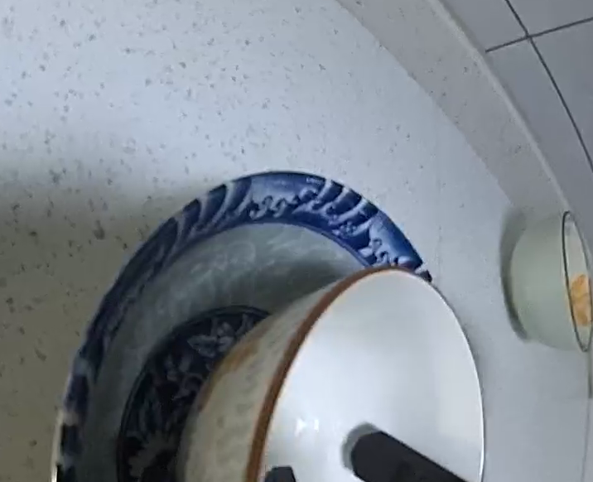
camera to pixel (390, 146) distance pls About 12.0 inches.
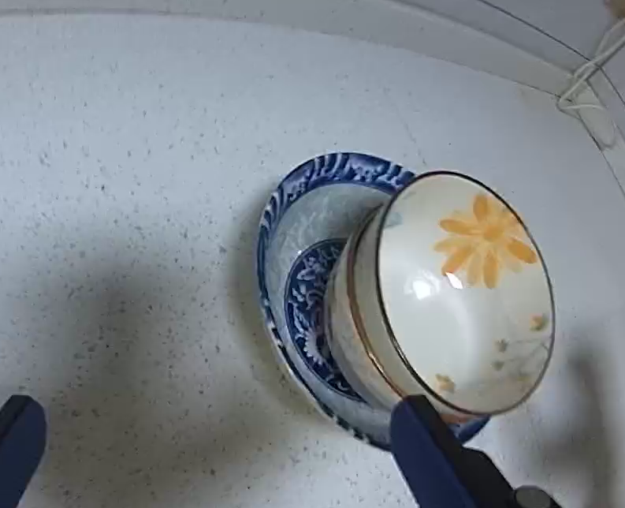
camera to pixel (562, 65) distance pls About 26.8 inches.
